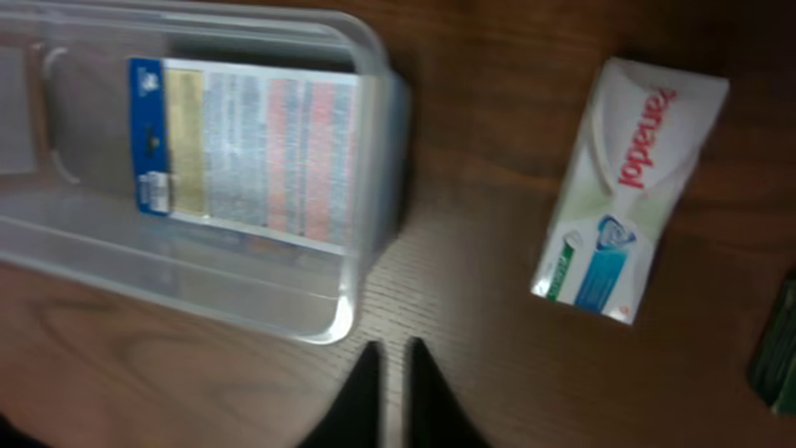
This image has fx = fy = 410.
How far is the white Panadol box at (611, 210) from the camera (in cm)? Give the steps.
Physical size ≈ 11.9 cm
Opposite edges: (575, 304), (668, 69)
Apparent size = √((668 − 575)² + (304 − 69)²) = 253 px
Distance from the camera = focal length × physical size ÷ apparent size = 410 × 11.9 ÷ 253 = 19.3 cm
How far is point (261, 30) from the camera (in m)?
0.252
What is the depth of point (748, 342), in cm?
21.6
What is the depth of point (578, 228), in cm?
20.0
